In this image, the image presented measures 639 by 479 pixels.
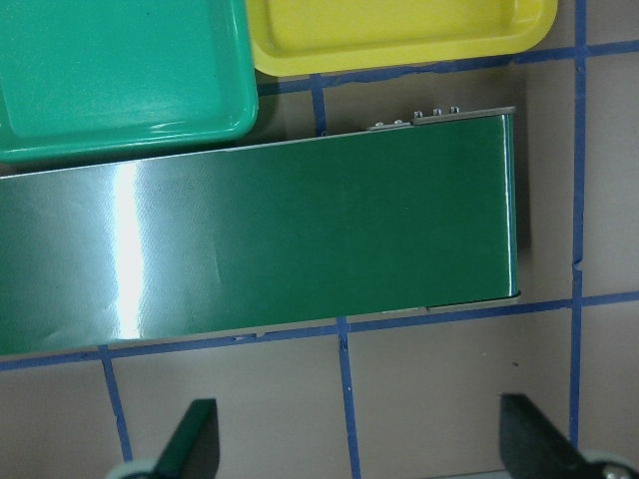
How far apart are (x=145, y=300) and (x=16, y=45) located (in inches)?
9.84

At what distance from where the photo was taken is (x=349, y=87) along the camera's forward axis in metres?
0.416

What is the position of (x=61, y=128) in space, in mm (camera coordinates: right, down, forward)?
(-235, -101, 418)

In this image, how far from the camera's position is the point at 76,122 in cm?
41.7

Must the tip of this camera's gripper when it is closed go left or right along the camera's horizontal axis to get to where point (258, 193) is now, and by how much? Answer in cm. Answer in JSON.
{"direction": "left", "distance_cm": 6.2}

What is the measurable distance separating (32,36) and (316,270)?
31.8 centimetres

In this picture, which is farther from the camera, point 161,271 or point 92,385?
point 92,385

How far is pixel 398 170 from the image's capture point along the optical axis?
14.30 inches

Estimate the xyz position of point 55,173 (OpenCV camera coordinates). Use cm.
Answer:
(-20.9, -5.2, 36.4)

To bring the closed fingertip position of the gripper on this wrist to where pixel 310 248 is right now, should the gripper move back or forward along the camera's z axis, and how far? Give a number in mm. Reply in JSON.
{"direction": "forward", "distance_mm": 218}

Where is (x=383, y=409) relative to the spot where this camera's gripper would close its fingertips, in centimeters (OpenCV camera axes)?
(5.4, 12.3, 33.2)

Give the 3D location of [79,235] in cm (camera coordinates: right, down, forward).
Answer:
(-19.6, -0.4, 37.5)

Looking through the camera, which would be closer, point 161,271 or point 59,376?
point 161,271

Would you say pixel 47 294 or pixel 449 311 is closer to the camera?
pixel 47 294

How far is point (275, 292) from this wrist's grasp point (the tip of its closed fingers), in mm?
231

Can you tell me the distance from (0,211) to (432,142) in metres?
0.347

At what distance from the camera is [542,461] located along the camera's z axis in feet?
0.383

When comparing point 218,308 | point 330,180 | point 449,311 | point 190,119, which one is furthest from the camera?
point 449,311

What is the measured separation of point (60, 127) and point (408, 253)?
32.9 cm

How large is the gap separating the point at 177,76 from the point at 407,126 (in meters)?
0.207

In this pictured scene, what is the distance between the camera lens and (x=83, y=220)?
37.3 cm

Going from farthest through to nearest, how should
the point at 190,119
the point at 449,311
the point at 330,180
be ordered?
the point at 449,311 > the point at 190,119 > the point at 330,180

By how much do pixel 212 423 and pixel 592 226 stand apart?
432 mm

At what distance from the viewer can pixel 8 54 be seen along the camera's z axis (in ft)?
1.318

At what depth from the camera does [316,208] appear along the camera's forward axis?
1.214 feet

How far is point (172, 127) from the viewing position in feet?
1.348

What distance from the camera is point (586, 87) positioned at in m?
0.417
